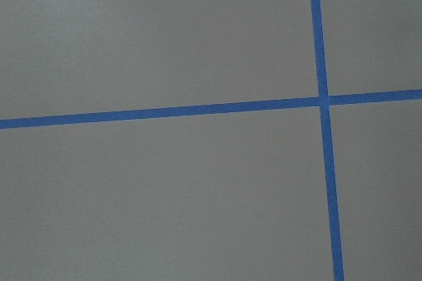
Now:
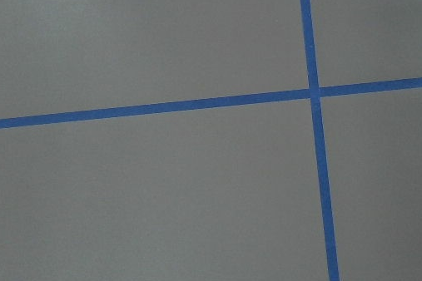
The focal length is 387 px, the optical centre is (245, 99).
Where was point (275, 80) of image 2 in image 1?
[285, 87]
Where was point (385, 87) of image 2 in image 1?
[393, 97]
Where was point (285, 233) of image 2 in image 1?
[292, 237]
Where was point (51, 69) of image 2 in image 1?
[65, 71]
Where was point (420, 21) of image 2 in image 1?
out of view
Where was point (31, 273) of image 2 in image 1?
[41, 271]
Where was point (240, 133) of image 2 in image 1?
[251, 138]
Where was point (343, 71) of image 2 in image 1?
[352, 81]
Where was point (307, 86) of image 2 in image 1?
[317, 94]
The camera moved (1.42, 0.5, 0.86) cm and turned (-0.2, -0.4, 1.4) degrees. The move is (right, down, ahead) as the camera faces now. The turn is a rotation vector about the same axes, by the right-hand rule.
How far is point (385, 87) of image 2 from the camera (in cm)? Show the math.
Same point in image 1: (393, 97)
Lens distortion: small
Without the rotation = (393, 97) rotated by (0.2, 0.4, -1.4) degrees = (396, 92)
Parallax in x = 396 - 385 = 11 px
Pixels from centre = 396 - 245 = 151 px
Depth = (focal length * move right - pixels from centre * move ahead) / parallax = (387 * 1.42 - 151 * 0.86) / 11 = (549.54 - 129.86) / 11 = 419.68 / 11 = 38.2 cm
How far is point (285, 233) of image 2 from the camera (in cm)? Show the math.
Same point in image 1: (292, 237)
Lens distortion: small
Without the rotation = (292, 237) rotated by (0.2, 0.4, -1.4) degrees = (298, 234)
Parallax in x = 298 - 285 = 13 px
Pixels from centre = 298 - 245 = 53 px
Depth = (focal length * move right - pixels from centre * move ahead) / parallax = (387 * 1.42 - 53 * 0.86) / 13 = (549.54 - 45.58) / 13 = 503.96 / 13 = 38.8 cm
